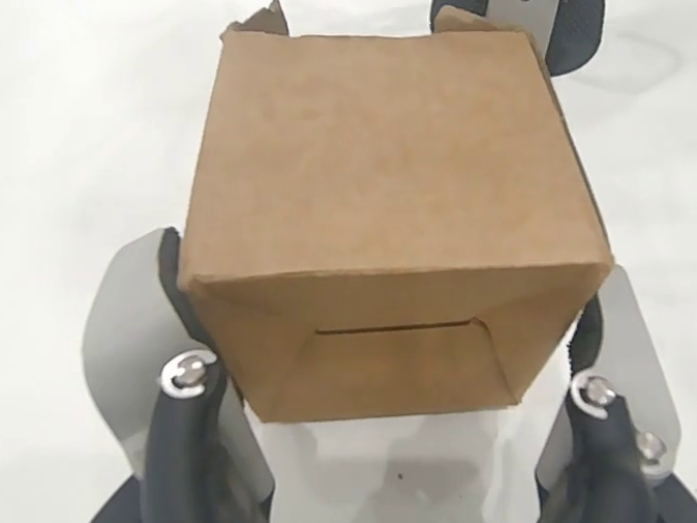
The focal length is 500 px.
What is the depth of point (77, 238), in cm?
18.8
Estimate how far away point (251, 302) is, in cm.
9.3
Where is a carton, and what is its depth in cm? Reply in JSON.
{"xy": [392, 166], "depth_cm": 10.3}
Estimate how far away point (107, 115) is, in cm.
22.4
